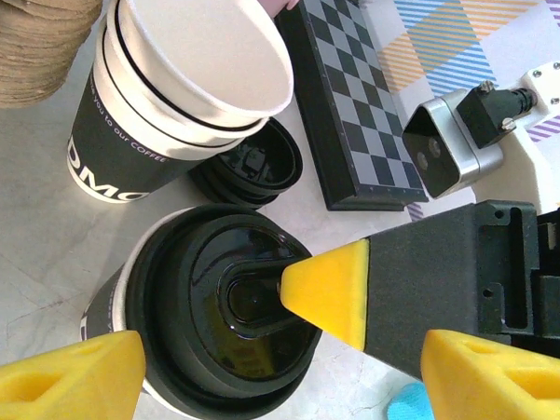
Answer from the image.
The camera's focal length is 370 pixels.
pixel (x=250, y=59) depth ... 187mm.
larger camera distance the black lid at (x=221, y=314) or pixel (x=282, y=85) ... Pixel (x=282, y=85).
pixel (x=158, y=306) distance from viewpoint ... 129mm.
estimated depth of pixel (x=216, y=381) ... 126mm.
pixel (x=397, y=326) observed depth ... 110mm.
